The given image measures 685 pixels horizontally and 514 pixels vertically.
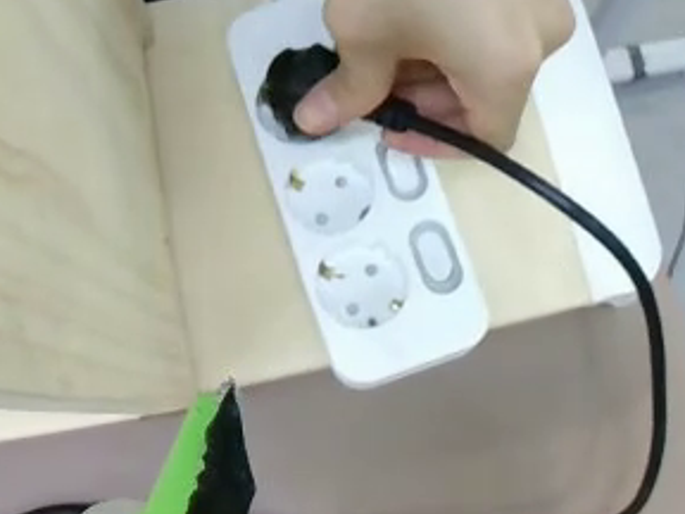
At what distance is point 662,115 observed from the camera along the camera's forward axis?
139.3 cm

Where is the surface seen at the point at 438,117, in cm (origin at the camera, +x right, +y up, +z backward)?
(3.8, 5.5, -34.0)

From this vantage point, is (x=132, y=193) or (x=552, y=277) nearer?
(x=132, y=193)

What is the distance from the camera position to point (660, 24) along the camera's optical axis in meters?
1.431

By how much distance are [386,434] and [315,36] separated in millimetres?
200

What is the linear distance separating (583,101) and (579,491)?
7.90 inches

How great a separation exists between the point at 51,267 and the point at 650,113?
1.342m

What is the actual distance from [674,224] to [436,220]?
3.518 feet

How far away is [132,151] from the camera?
0.353m

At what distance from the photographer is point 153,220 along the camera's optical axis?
0.377m

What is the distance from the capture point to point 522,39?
0.940ft

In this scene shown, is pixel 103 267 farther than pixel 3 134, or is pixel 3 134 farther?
pixel 103 267

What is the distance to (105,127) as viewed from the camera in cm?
31.5

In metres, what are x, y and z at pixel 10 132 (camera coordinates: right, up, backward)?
(-0.085, 0.030, -0.208)

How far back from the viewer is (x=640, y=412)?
0.431 metres

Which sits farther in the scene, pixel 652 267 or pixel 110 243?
pixel 652 267

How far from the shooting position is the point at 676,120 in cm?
139.1

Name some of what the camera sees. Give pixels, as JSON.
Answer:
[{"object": "plug", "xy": [308, 84]}]
